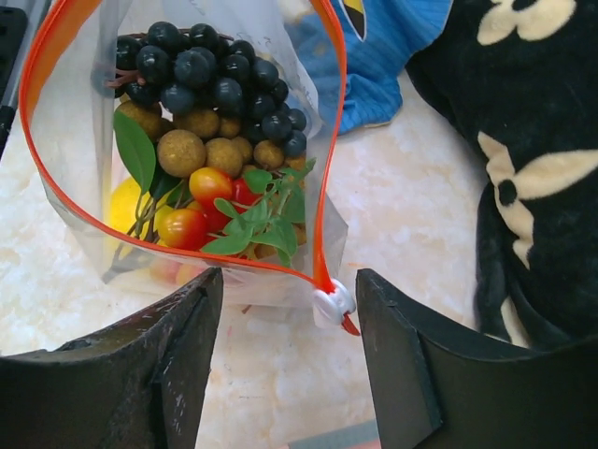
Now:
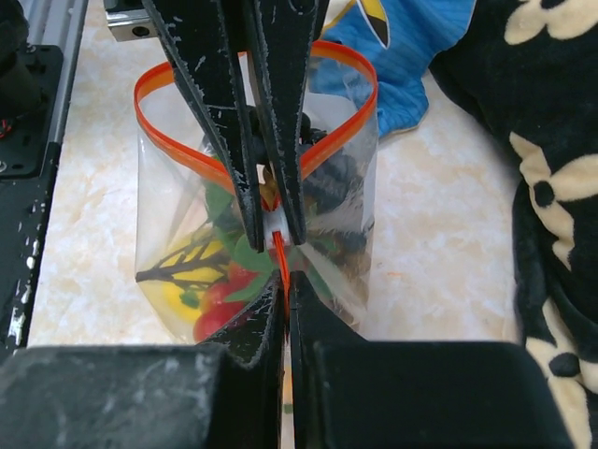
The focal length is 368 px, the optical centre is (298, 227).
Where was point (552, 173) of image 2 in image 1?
[516, 172]
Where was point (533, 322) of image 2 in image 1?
[490, 320]
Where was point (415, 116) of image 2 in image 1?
[388, 112]
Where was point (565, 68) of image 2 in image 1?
[532, 68]
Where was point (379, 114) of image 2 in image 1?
[351, 105]
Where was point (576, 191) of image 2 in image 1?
[538, 189]
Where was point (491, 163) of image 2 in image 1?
[460, 163]
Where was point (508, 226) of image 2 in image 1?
[473, 226]
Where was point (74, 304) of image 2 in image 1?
[10, 274]
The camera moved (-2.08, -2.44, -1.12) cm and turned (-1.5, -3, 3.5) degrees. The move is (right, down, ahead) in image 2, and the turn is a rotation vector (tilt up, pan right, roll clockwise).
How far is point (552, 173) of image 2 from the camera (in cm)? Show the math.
Match in image 1: (516, 172)
Lens distortion: small
With the camera's turn undone = (516, 172) rotated by (1.5, 3, -3.5) degrees = (540, 146)
Parallax in y = 146 - 173 = -27 px
Pixels from centre = 146 - 227 = -81 px
Depth = (focal length * move down - pixels from centre * move ahead) / parallax = (368 * (-2.44) - (-81) * (-1.12)) / (-27) = (-897.92 - 90.72) / (-27) = -988.64 / (-27) = 36.6 cm
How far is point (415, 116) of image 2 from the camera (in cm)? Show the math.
Match in image 1: (388, 112)
Lens distortion: small
With the camera's turn undone = (388, 112) rotated by (1.5, 3, -3.5) degrees = (402, 94)
Parallax in y = 94 - 116 = -22 px
Pixels from centre = 94 - 227 = -133 px
Depth = (focal length * move down - pixels from centre * move ahead) / parallax = (368 * (-2.44) - (-133) * (-1.12)) / (-22) = (-897.92 - 148.96) / (-22) = -1046.88 / (-22) = 47.6 cm
